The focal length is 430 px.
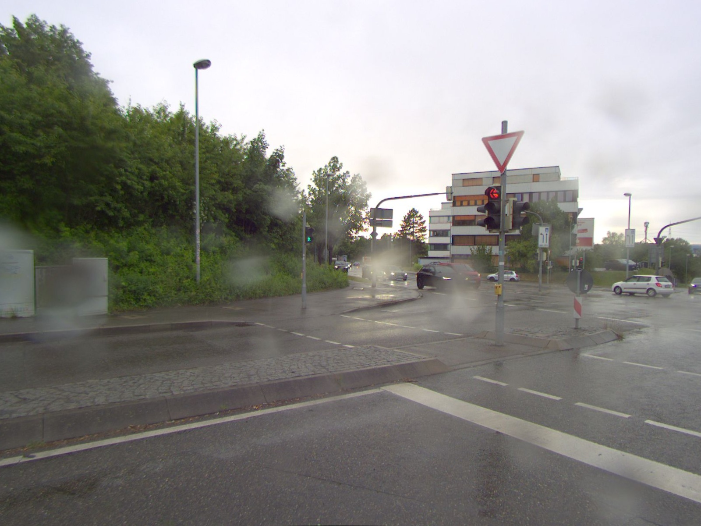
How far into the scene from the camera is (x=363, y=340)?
8646 millimetres

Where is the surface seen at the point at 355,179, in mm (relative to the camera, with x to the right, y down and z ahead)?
(531, -9099, 48731)

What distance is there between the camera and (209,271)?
15.6 m

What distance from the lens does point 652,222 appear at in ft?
119

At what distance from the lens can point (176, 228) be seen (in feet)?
60.8

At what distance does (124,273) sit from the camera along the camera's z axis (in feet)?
41.5

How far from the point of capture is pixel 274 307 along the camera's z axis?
46.2 ft

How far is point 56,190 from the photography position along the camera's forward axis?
43.8ft

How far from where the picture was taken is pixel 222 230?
21.2 meters

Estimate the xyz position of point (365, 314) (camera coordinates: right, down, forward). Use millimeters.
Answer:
(446, 1510, 13014)

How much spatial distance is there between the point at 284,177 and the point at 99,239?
11.8 meters

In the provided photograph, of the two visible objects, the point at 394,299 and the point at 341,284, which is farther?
the point at 341,284

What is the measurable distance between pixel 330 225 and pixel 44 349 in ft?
126

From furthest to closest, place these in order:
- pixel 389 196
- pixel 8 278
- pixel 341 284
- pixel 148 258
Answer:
1. pixel 389 196
2. pixel 341 284
3. pixel 148 258
4. pixel 8 278

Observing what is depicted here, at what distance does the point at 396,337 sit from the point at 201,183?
12.4 meters

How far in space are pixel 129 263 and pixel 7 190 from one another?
154 inches

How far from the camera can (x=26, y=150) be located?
40.9ft

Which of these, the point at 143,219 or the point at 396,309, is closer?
the point at 396,309

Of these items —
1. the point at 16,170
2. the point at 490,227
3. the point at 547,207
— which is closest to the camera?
the point at 490,227

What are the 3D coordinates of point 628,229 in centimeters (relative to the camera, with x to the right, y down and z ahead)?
(2373, -269, 3749)

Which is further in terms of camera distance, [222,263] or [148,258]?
[222,263]

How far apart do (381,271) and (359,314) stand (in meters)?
28.8

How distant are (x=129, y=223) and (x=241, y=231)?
6.90 m
